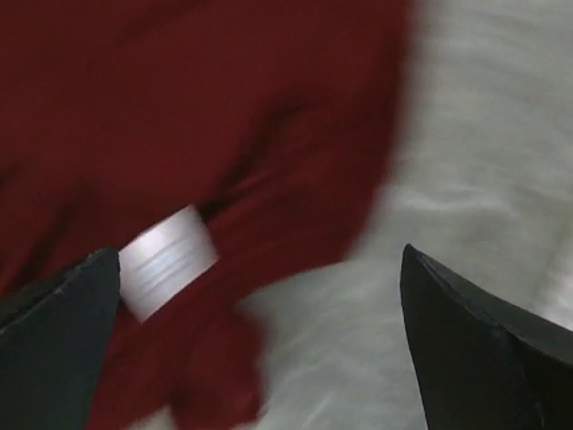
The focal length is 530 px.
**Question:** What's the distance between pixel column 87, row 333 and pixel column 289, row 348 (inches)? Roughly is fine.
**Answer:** 8 in

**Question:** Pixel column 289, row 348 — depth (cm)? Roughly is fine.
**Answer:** 32 cm

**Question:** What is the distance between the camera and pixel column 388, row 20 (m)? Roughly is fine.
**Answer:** 0.30 m

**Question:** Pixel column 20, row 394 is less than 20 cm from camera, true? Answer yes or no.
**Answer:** Yes

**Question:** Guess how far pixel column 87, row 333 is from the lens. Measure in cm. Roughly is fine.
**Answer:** 13 cm

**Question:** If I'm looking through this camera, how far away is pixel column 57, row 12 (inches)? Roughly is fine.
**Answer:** 11 in

